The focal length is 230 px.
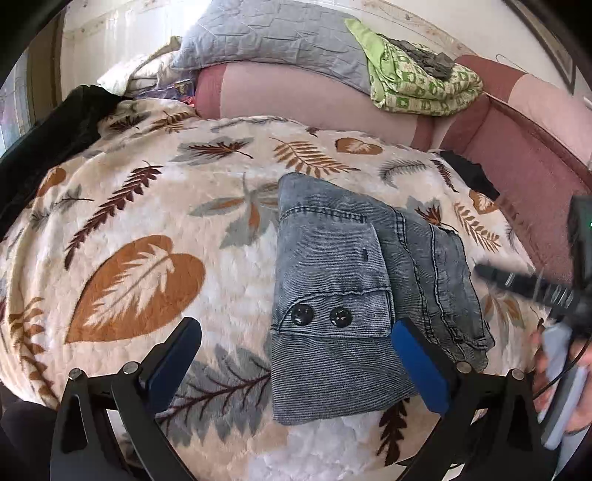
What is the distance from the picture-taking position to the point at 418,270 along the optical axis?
0.187 meters

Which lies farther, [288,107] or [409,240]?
[288,107]

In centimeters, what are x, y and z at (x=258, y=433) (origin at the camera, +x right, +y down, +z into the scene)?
(-2.7, 13.0, 12.7)

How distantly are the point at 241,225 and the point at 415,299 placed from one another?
0.656ft

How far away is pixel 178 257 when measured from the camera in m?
0.213

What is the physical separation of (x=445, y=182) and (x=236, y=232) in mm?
550

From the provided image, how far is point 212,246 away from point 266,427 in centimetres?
18.2

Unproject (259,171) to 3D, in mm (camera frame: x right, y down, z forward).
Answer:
(-57, -134, 347)

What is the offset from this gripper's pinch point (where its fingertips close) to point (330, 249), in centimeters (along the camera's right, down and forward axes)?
(2.8, -3.9, 4.8)

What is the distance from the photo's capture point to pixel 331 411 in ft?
0.333

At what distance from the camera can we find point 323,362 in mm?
125

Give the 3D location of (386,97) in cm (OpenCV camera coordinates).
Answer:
(26.1, -45.0, 50.1)

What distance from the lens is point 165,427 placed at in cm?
11.2

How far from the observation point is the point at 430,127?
24.75 inches

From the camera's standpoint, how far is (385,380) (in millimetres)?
115

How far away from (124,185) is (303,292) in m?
0.333

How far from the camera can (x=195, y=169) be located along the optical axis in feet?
1.073

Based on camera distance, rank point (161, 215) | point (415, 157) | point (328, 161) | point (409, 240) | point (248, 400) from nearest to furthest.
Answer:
point (248, 400) → point (409, 240) → point (161, 215) → point (328, 161) → point (415, 157)

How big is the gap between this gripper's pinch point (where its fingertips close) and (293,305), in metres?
0.020

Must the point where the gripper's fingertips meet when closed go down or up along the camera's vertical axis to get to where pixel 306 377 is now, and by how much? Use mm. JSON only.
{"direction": "down", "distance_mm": 36}

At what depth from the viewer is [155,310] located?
0.557 feet

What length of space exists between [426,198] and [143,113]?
749mm

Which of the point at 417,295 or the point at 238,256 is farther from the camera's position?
the point at 238,256

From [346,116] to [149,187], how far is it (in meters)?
0.582

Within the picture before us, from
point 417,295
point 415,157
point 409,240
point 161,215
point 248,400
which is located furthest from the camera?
point 415,157

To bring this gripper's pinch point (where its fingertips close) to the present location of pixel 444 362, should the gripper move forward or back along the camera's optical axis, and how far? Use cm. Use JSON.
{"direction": "back", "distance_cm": 6.4}
